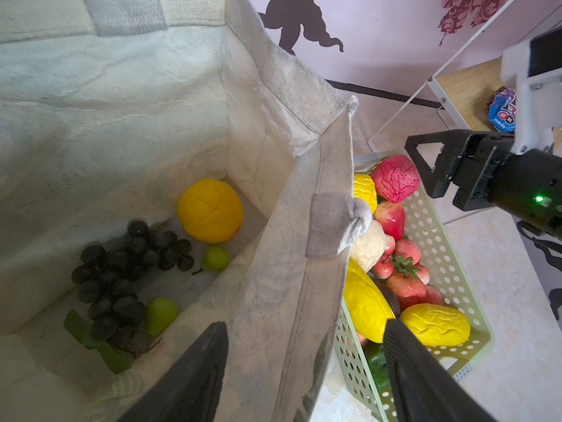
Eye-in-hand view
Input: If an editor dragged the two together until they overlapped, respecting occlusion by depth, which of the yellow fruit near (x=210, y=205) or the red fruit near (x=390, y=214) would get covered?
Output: the red fruit
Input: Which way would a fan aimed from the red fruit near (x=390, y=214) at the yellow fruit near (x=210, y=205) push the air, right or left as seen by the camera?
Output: left
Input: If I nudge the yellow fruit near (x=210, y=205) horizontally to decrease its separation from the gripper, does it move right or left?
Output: right
